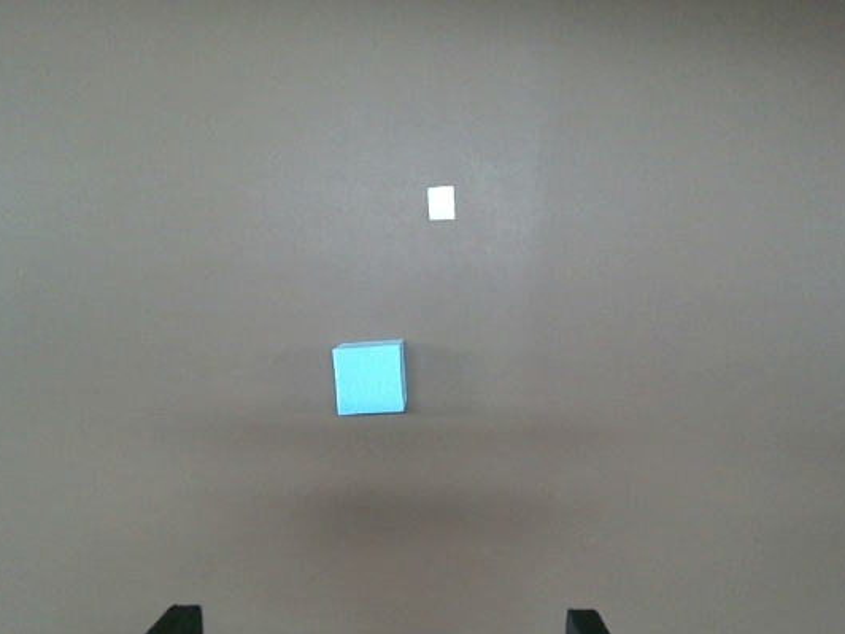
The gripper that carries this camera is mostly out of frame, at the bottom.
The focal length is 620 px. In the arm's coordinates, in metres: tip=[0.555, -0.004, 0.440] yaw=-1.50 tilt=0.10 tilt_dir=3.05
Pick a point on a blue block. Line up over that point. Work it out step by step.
Blue block: at (369, 378)
Where the gripper would land: (422, 367)
Offset right in the image ≈ -0.046 m
Offset up in the image ≈ 0.000 m
Image right, in the arm's axes = (cos(yaw), sin(yaw)) = (cos(-1.50), sin(-1.50)) = (0.071, -0.997)
Image up, in the arm's axes = (-sin(yaw), cos(yaw)) = (0.997, 0.071)
Move = offset right × image right + offset up × image up = -0.046 × (0.071, -0.997) + 0.000 × (0.997, 0.071) = (-0.003, 0.046) m
Target = tip + move = (0.555, -0.004) + (-0.003, 0.046) = (0.552, 0.042) m
Distance to move = √((-0.003)² + 0.046²) = 0.046 m
Lined up already (within 0.02 m)? 0.046 ≥ 0.02, so no
